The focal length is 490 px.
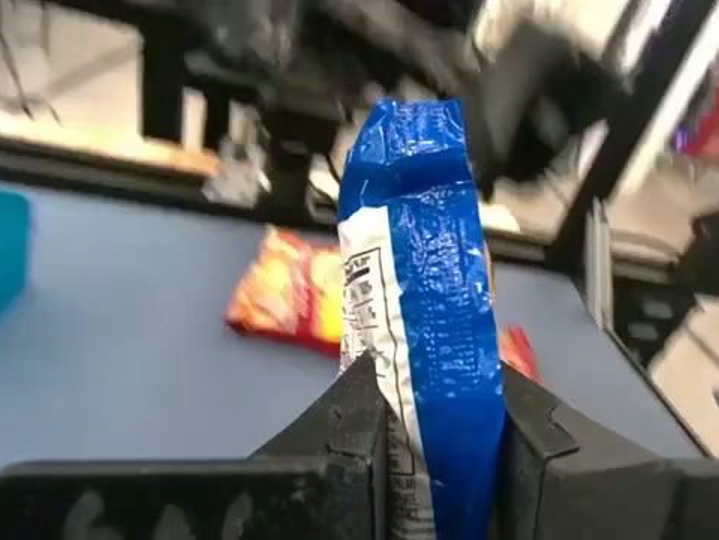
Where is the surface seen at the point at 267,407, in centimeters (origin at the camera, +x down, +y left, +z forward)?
(9.4, 6.3, 33.5)

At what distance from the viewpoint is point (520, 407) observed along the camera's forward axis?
7.1cm

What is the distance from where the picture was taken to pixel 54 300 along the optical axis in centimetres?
37.4

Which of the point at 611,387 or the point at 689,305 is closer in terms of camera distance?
the point at 611,387

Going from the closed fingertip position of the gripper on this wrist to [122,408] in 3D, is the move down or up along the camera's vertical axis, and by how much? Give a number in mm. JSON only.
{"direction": "down", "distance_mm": 67}

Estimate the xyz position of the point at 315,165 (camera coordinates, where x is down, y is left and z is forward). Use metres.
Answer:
(-0.111, 0.047, 0.522)

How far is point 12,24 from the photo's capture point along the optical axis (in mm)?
3324

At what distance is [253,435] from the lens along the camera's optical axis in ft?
1.031

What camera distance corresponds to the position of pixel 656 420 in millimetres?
422

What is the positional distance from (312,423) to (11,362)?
13.20 inches

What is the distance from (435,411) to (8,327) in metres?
0.370

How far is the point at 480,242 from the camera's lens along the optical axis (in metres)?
0.080

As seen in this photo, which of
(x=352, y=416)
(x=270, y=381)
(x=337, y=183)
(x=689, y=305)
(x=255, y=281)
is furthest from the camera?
(x=689, y=305)

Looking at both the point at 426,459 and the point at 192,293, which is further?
the point at 192,293

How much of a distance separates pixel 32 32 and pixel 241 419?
13.502ft

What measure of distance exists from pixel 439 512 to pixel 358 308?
0.036 meters

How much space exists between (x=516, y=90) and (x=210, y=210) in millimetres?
412

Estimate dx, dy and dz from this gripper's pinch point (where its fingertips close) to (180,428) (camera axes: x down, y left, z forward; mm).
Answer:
(79, 127, 198)

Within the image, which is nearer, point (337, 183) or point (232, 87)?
point (337, 183)

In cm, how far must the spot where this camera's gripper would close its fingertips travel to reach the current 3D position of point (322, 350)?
28.3

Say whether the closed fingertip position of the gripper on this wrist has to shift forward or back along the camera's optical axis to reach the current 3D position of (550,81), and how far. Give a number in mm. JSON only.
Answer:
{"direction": "forward", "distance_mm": 84}

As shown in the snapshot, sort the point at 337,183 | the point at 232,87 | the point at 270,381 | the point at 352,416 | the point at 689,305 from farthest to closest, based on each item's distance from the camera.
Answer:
the point at 232,87, the point at 689,305, the point at 337,183, the point at 270,381, the point at 352,416

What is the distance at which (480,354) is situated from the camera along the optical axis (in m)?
0.075

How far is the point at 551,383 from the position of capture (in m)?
0.430

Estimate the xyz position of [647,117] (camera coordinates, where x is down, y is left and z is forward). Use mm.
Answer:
(-166, -314, 513)

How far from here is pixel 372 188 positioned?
0.088 meters
